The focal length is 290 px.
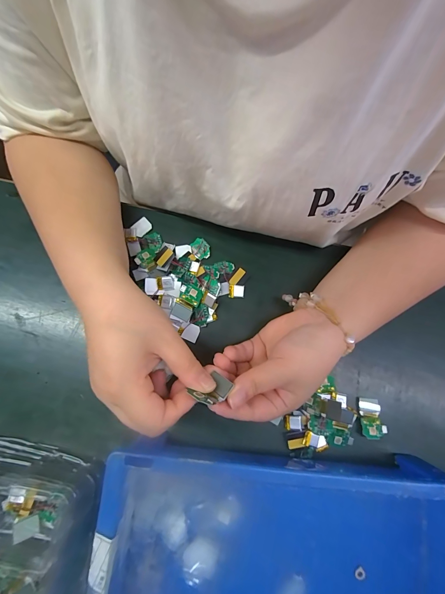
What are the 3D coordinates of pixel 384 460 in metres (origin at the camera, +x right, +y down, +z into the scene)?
(0.167, 0.169, 0.299)

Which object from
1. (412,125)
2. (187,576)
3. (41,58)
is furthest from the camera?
(187,576)

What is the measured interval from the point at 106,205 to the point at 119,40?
0.137 metres

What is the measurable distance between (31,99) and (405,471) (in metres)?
0.472

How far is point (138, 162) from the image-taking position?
251 millimetres

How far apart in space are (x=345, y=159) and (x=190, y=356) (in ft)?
0.587

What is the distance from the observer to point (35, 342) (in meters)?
0.315

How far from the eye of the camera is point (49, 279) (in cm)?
33.0

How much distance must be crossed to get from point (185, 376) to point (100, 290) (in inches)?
3.63

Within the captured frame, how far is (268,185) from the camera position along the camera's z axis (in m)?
0.224

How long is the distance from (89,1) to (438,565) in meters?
0.509

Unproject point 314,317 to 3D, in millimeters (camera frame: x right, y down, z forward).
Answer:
(83, 19, 260)

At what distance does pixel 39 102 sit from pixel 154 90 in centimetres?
13.1

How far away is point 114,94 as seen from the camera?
20.7 cm

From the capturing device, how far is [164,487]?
27.4cm

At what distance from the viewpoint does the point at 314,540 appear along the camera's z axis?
0.271 m

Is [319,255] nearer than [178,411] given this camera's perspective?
No

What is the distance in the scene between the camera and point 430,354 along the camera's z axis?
0.317 meters

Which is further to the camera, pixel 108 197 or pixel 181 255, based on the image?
pixel 181 255

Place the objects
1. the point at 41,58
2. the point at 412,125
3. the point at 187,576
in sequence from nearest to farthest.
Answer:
1. the point at 412,125
2. the point at 41,58
3. the point at 187,576

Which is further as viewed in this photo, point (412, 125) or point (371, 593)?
point (371, 593)

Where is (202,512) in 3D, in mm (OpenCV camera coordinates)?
(-19, 199, 268)

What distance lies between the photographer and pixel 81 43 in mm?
197
